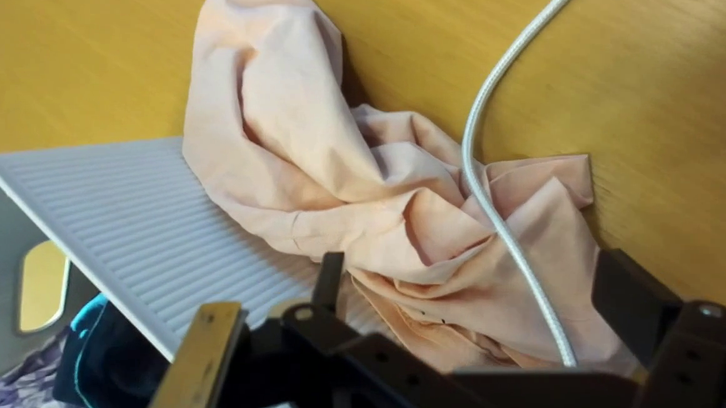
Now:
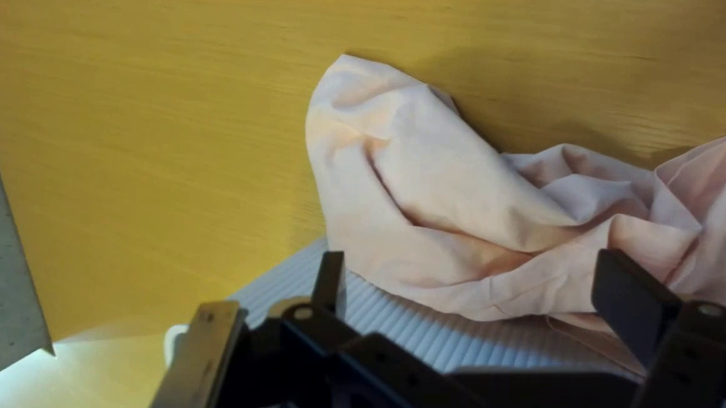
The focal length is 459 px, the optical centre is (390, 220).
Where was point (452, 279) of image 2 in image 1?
[268, 204]
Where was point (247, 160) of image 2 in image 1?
[150, 36]
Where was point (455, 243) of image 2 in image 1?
[281, 170]
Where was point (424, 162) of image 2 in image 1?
[278, 81]
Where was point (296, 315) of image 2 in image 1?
on the gripper
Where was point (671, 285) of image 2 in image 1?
[450, 271]
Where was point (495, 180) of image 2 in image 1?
[328, 118]
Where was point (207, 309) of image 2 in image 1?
on the gripper
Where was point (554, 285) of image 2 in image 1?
[350, 236]
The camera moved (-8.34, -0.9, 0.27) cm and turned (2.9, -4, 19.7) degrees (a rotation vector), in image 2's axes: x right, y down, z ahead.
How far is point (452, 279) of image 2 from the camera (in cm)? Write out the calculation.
Match in image 1: (268, 204)
Lens distortion: small
With the camera's turn undone = (268, 204) rotated by (-2.9, 4, -19.7) degrees = (307, 263)
Disparity in x = 307 - 452 = -145 px
Pixels from centre = 307 - 390 = -83 px
Depth = (focal length × move right - pixels from centre × move ahead) / disparity = (459 × (-8.34) - (-83) × 0.27) / (-145) = (-3828.06 - (-22.41)) / (-145) = -3805.65 / (-145) = 26.2 cm
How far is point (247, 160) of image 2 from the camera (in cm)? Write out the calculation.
Match in image 1: (150, 36)
Lens distortion: small
With the camera's turn undone = (150, 36) rotated by (-2.9, 4, -19.7) degrees = (151, 149)
Disparity in x = 151 - 247 = -96 px
Pixels from centre = 151 - 390 = -239 px
Depth = (focal length × move right - pixels from centre × move ahead) / disparity = (459 × (-8.34) - (-239) × 0.27) / (-96) = (-3828.06 - (-64.53)) / (-96) = -3763.53 / (-96) = 39.2 cm
